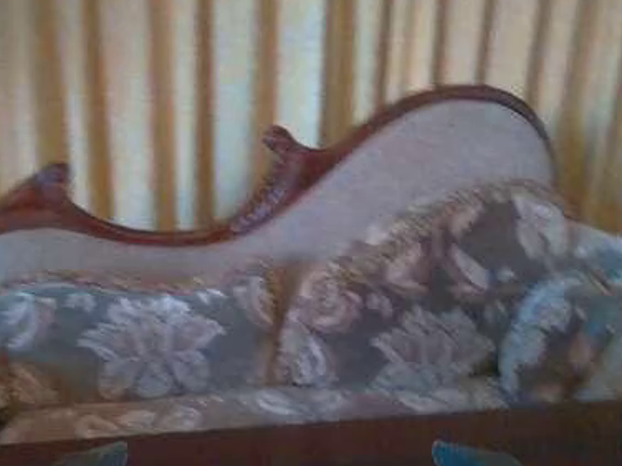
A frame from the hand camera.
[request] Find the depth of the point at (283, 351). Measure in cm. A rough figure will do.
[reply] 152 centimetres or so.
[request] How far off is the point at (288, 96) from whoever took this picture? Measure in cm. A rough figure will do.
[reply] It's roughly 221 centimetres from the lens.
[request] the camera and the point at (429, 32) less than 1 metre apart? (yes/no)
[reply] No
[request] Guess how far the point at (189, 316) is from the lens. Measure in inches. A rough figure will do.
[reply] About 58 inches.
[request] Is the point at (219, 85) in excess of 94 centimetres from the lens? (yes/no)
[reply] Yes
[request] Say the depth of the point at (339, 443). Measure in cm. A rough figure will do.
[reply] 54 centimetres or so.
